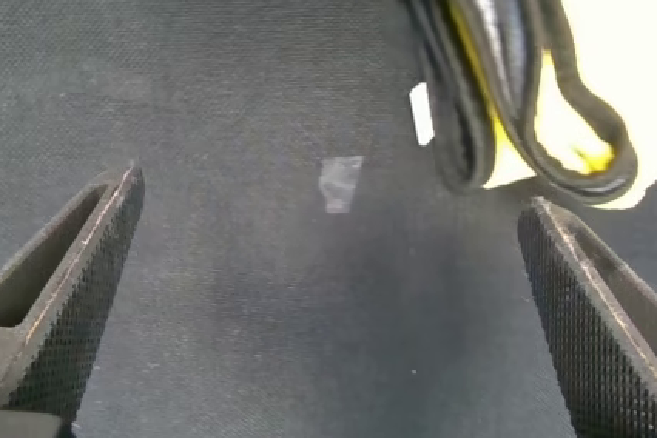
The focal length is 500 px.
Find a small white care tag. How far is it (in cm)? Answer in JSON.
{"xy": [418, 93], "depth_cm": 22.2}
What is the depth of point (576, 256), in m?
0.10
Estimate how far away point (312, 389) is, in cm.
23.8
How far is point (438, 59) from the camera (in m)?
0.21
